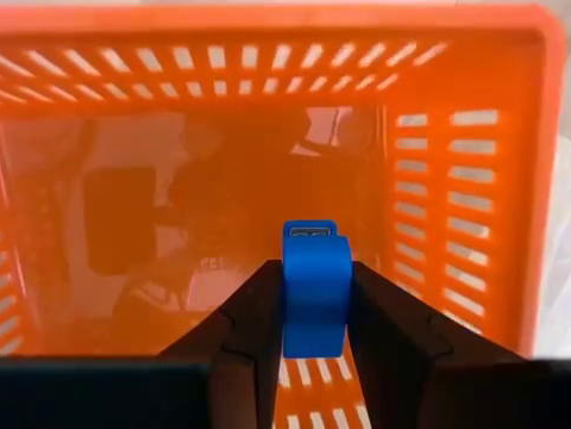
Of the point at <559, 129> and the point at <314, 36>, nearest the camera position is the point at <314, 36>.
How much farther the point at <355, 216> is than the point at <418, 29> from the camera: 6.5 centimeters.
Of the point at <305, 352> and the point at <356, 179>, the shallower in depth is the point at <305, 352>.
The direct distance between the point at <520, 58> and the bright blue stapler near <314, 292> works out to 6.6 centimeters.
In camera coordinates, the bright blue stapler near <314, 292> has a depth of 9.0 centimeters.
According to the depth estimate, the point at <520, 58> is 8.0 centimeters from the camera.
